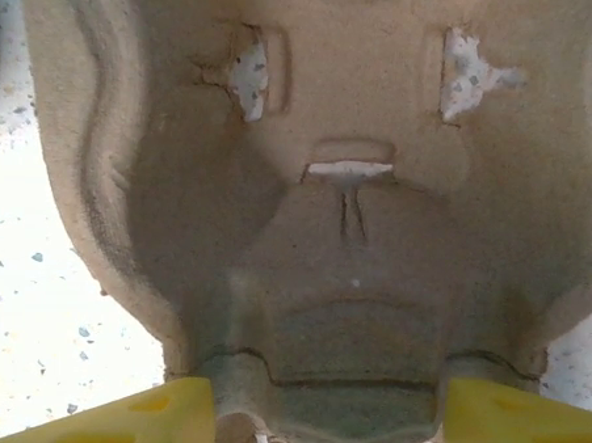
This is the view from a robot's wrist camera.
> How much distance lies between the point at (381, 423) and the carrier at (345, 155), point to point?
61 millimetres
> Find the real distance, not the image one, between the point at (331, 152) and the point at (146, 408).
71 millimetres
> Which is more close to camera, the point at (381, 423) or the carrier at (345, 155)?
the point at (381, 423)
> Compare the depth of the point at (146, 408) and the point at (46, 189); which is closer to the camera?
the point at (146, 408)
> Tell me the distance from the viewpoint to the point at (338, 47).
119 millimetres
